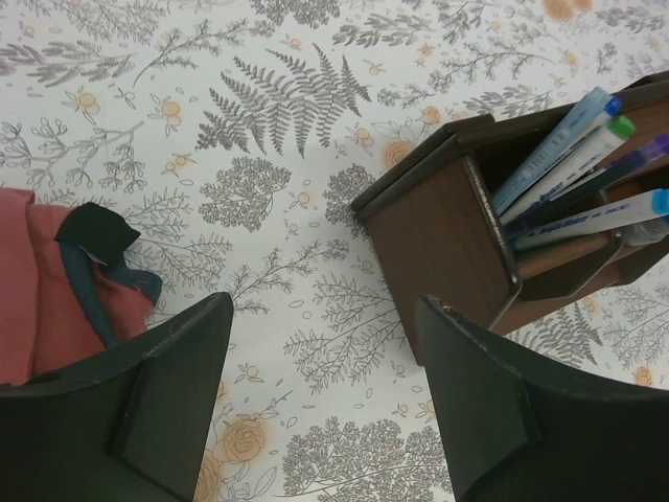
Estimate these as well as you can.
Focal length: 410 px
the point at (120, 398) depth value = 7 centimetres
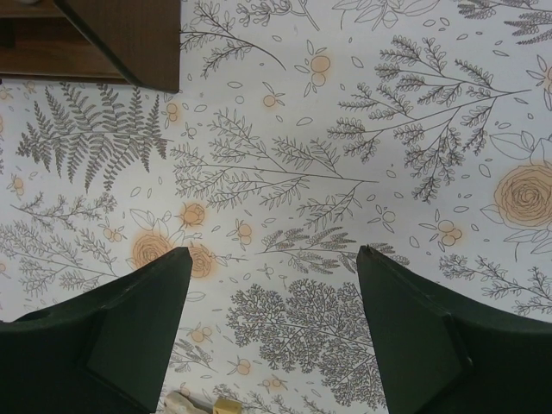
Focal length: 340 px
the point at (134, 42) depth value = 20 centimetres
